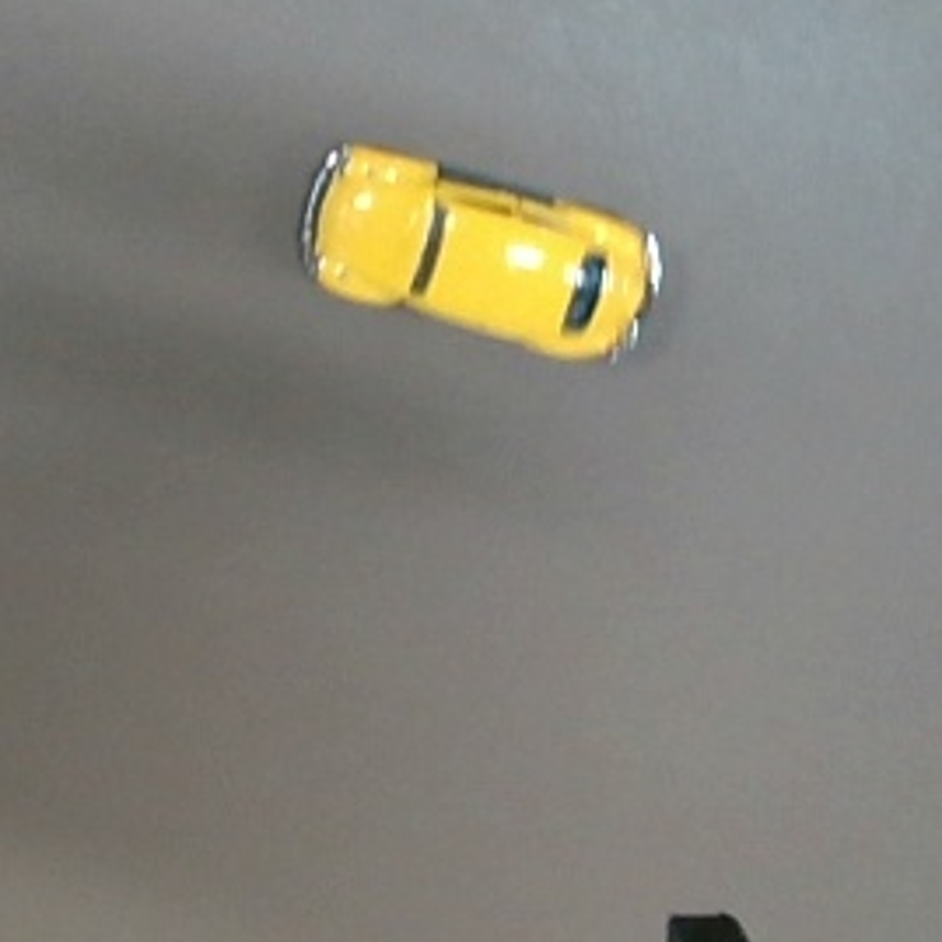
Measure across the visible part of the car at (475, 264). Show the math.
Real size ~ 4.6 cm
Opposite edges: (459, 324), (499, 182)
Size in the image = sqrt((499 - 459)**2 + (324 - 182)**2) = 148 px
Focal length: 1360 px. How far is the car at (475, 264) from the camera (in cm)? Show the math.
Depth = focal length * real size / size in the image = 1360 * 4.6 / 148 = 42.3 cm
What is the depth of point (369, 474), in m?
0.467
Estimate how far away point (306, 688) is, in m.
0.491
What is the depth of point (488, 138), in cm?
43.4
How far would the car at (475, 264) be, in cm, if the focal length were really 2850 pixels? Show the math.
Depth = focal length * real size / size in the image = 2850 * 4.6 / 148 = 88.6 cm
